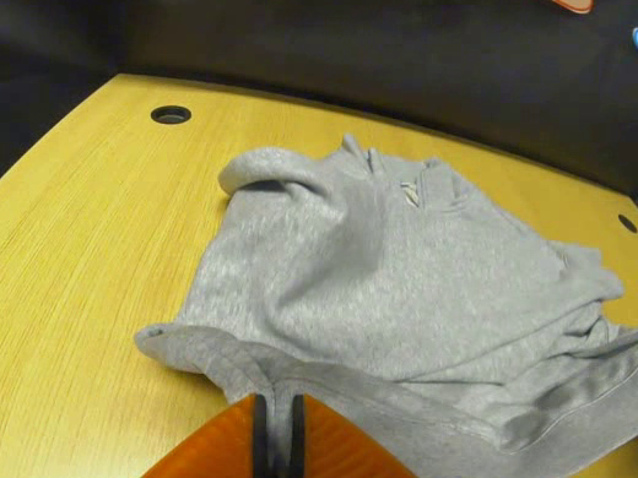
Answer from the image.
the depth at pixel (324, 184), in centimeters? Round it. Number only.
28

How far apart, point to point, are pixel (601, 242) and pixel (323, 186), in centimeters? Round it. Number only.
53

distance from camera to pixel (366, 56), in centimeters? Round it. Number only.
50

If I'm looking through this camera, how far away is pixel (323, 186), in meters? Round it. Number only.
0.28

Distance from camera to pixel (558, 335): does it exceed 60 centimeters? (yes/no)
no

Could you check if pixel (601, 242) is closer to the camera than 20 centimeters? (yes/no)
no

